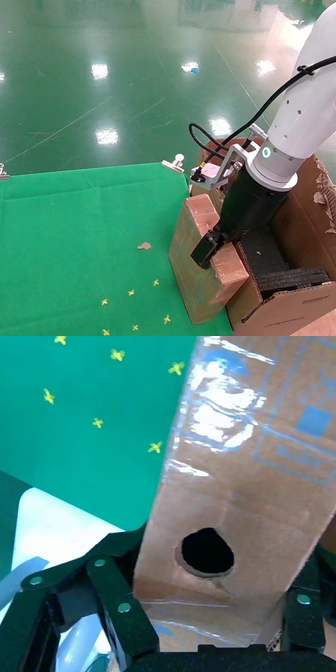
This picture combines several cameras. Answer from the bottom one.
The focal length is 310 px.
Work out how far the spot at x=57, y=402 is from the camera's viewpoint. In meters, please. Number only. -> 0.345
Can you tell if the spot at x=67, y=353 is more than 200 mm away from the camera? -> yes
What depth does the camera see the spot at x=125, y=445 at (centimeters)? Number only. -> 34.6
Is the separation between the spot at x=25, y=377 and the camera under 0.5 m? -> yes
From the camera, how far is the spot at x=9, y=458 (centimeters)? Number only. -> 40.5
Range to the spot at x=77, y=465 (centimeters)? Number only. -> 37.9
